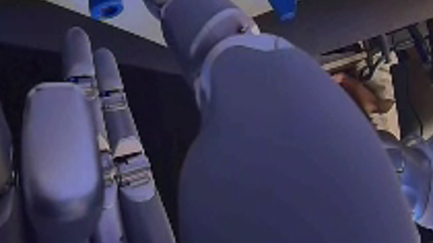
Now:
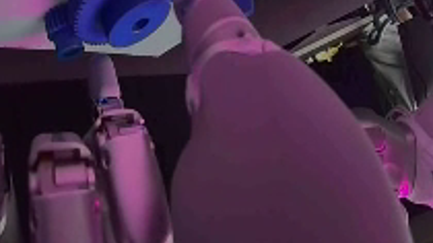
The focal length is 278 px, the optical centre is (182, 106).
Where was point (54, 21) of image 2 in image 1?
out of view
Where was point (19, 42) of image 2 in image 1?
out of view
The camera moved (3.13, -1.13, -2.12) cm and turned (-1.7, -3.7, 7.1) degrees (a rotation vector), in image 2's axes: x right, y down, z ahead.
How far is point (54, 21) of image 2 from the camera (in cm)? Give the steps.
In image 1: out of view, so can't triangulate
Depth by eye ≈ 13.8 cm
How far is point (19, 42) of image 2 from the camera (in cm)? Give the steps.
In image 1: out of view, so can't triangulate
Depth by eye ≈ 15.2 cm
